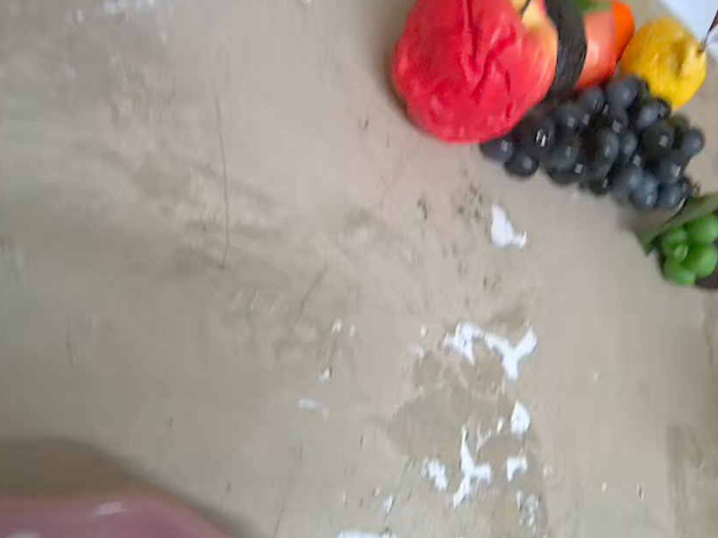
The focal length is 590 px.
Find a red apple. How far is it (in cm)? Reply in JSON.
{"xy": [475, 47], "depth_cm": 24.8}
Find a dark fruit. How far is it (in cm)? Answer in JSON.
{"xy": [661, 134], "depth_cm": 36.1}
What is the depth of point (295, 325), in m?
0.222
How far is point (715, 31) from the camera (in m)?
0.671
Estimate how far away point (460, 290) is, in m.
0.288
